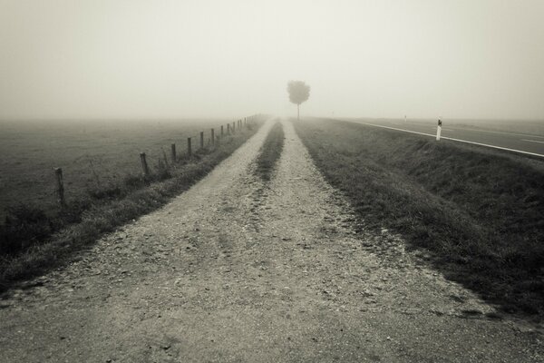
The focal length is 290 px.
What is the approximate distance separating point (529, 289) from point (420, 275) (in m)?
1.68

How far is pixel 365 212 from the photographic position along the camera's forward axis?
29.5 feet

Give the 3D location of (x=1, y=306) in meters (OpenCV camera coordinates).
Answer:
(-4.56, 2.10, 4.87)

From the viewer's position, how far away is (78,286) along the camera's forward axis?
5.52 metres

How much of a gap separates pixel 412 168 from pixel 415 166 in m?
0.21

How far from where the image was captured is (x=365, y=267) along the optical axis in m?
6.02

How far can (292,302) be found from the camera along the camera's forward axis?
16.3ft

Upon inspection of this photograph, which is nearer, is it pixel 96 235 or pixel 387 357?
pixel 387 357

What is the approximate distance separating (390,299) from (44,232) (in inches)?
343

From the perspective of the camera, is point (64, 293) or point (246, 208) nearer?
point (64, 293)

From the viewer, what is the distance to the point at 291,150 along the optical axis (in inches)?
827

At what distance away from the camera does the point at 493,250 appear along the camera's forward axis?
20.7 ft

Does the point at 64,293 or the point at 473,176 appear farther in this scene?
the point at 473,176

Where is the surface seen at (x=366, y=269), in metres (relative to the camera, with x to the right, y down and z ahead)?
(1.95, 1.80, 5.95)

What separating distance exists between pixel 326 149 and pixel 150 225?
1485 centimetres

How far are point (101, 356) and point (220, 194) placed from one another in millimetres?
7768

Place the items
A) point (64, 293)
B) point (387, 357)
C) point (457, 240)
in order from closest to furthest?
point (387, 357) < point (64, 293) < point (457, 240)

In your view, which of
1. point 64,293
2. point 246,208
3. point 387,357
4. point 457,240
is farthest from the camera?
point 246,208

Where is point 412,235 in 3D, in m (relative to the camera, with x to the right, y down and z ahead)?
(3.50, 1.34, 7.18)

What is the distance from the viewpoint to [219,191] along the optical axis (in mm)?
11883

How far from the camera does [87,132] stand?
155 feet

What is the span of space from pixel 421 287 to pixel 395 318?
1.14 metres

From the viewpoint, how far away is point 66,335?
420 centimetres
